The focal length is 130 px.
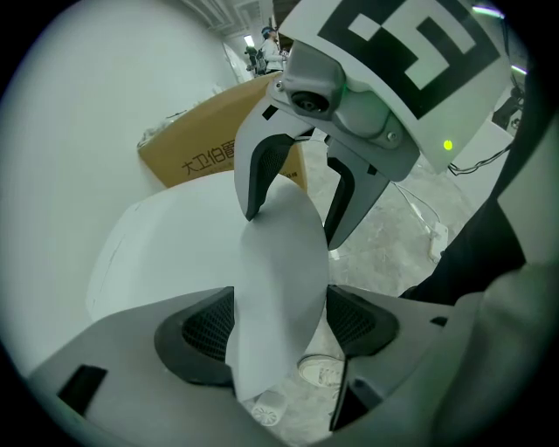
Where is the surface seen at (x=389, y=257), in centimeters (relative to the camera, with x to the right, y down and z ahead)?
(48.4, 15.3, 48.1)

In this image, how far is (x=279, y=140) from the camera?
87 mm

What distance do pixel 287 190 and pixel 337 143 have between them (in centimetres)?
7.1

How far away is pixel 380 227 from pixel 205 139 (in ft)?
2.968

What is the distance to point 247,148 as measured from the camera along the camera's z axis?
3.87 inches

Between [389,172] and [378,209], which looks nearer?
[389,172]

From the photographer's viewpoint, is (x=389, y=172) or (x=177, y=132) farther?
(x=177, y=132)

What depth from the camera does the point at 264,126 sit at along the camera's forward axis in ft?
0.274

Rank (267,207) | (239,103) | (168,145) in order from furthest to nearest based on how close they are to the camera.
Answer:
(168,145) → (239,103) → (267,207)

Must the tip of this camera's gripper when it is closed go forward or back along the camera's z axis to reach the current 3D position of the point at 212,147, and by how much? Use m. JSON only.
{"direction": "forward", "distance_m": 0.389}

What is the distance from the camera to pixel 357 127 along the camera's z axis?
0.178 feet

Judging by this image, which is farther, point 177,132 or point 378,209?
point 378,209

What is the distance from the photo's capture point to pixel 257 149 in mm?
97

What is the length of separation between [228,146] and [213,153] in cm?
8.0

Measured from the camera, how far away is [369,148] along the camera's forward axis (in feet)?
0.222

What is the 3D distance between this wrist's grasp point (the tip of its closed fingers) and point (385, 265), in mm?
584

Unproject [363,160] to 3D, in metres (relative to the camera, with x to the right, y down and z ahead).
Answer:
(0.055, -0.042, 0.075)

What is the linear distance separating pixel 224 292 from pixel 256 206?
0.292 ft

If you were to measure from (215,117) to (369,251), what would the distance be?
858mm

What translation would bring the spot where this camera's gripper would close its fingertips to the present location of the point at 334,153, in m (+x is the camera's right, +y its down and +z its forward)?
(0.028, -0.100, -0.031)

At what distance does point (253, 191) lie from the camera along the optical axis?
0.124 m

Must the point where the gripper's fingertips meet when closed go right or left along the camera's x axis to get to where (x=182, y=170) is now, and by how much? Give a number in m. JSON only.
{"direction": "left", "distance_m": 0.517}

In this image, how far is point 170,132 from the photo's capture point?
0.416 meters

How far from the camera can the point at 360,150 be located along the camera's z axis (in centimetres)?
7.0

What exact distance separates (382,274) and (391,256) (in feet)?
0.331

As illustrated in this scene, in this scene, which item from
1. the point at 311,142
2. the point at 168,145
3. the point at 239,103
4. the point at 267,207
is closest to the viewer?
the point at 267,207

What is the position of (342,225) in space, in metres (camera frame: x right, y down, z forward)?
(0.052, 0.002, 0.106)
